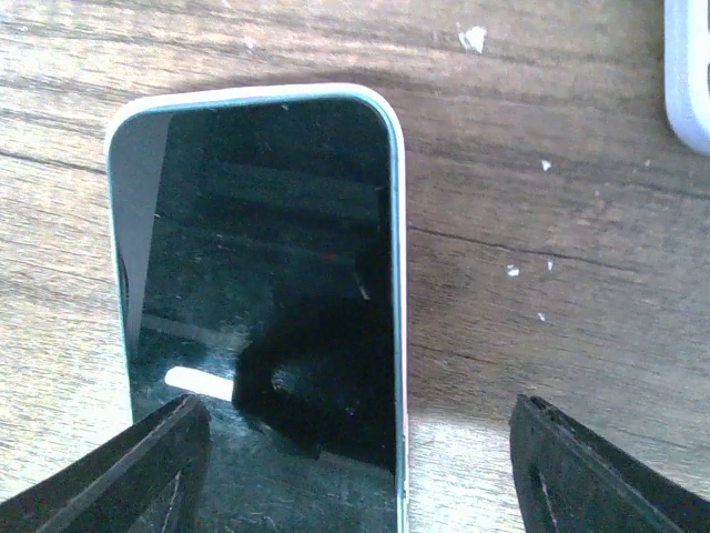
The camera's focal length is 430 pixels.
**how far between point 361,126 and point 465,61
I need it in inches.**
1.3 inches

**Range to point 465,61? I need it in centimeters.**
10.6 centimeters

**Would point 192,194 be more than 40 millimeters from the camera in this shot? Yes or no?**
yes

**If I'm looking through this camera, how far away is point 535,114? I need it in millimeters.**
105 millimeters

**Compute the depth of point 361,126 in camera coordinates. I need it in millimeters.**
99 millimeters

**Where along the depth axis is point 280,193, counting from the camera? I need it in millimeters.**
105 millimeters

